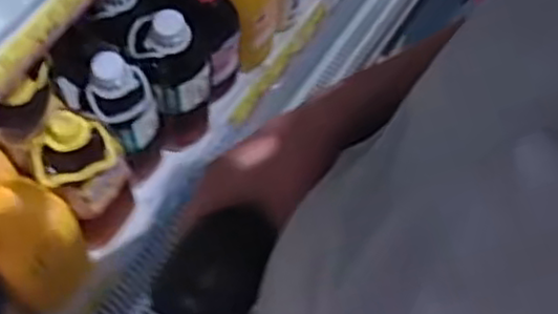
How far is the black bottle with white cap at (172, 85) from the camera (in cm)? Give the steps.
Edges: (149, 13), (202, 136)
True size ≈ 19.1 cm
Size in pixels = sqrt((202 - 149)^2 + (136 - 13)^2) = 134 px
Focal length ≈ 740 px
Distance = focal length * true size / size in pixels = 740 * 19.1 / 134 = 105.5 cm
